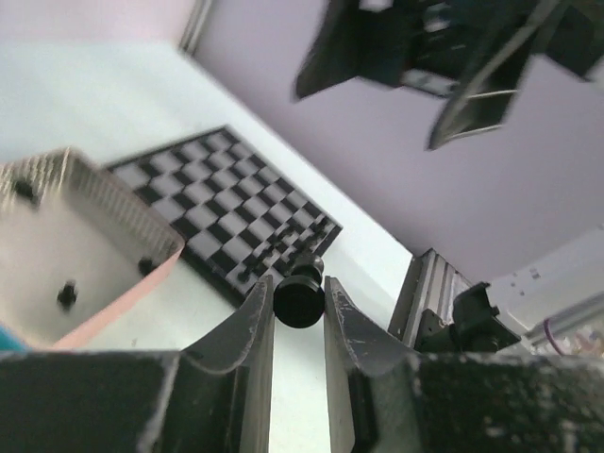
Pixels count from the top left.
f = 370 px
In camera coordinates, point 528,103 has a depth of 64.8 cm.
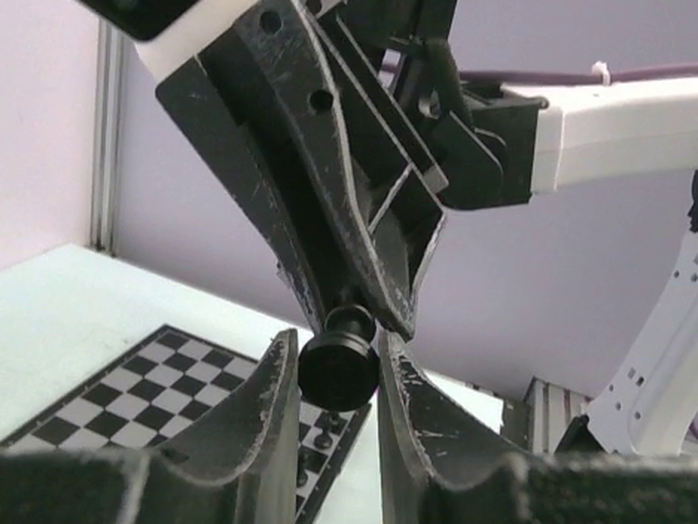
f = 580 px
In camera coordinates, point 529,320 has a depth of 81.4 cm.
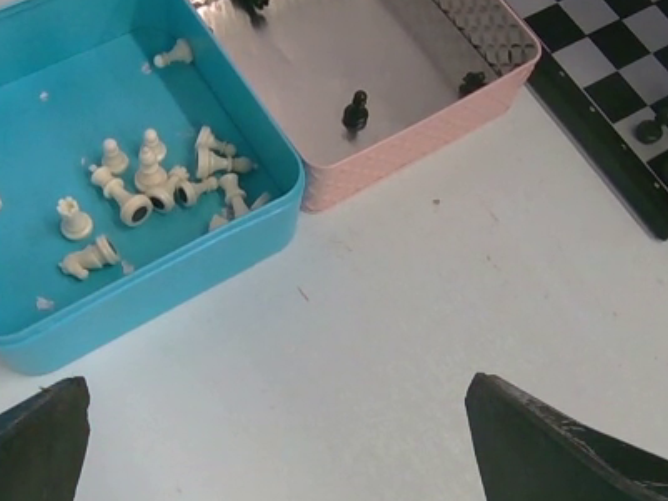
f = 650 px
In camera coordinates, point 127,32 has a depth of 42.9 cm.
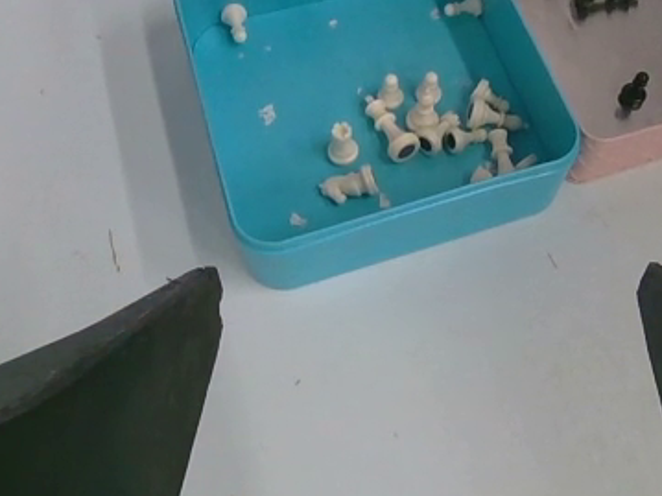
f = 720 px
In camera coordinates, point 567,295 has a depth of 38.4 cm.
